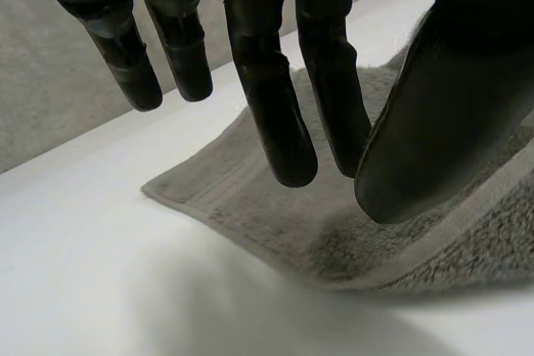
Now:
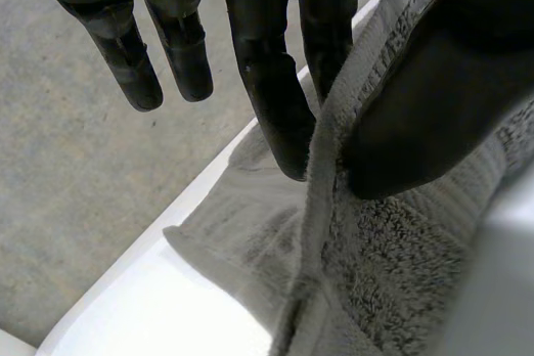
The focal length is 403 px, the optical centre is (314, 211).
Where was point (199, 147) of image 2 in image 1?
[24, 140]
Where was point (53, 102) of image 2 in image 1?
out of view
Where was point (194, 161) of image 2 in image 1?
[13, 152]
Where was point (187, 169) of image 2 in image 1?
[1, 158]
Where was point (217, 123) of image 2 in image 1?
[52, 121]
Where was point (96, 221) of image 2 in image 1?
out of view
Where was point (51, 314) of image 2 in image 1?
out of view
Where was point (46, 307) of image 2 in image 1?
out of view
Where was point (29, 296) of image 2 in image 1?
out of view
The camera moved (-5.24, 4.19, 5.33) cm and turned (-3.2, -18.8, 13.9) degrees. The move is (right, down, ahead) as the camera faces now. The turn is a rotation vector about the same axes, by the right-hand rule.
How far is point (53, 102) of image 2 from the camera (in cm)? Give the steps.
In image 1: out of view, so can't triangulate
Depth ~ 54.4 cm
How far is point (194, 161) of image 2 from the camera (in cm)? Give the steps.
In image 1: (13, 152)
Lens distortion: small
Without the rotation = (13, 152) rotated by (3.2, 18.8, -13.9) degrees = (175, 189)
Disparity in y = 189 - 161 = 28 px
Pixels from centre = 189 - 211 = -22 px
Depth = (focal length * move down - pixels from centre * move ahead) / disparity = (403 * 4.19 - (-22) * 5.33) / 28 = (1688.57 - (-117.26)) / 28 = 1805.83 / 28 = 64.5 cm
